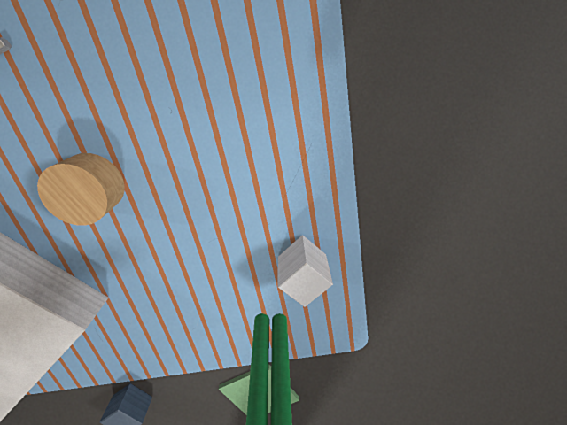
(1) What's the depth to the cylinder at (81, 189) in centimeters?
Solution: Its depth is about 17.8 cm.
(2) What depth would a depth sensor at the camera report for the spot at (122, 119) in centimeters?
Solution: I'd estimate 18.4 cm.
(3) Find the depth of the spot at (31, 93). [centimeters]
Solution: It's roughly 17.7 cm from the lens.
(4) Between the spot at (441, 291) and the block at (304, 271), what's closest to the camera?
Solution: The block at (304, 271) is closest.
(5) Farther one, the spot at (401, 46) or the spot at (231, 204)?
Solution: I'd go with the spot at (231, 204).
